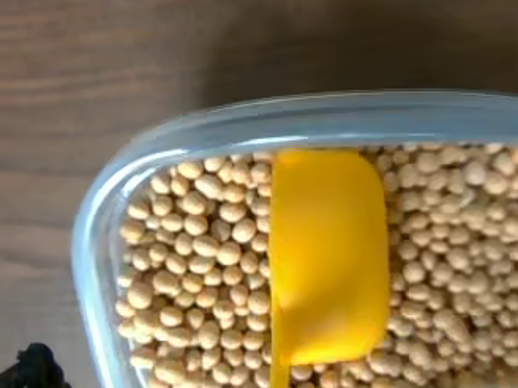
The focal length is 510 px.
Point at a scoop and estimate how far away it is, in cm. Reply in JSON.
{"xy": [327, 275], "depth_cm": 13.6}
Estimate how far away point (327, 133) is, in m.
0.13
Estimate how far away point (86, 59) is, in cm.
20.2
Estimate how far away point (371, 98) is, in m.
0.13
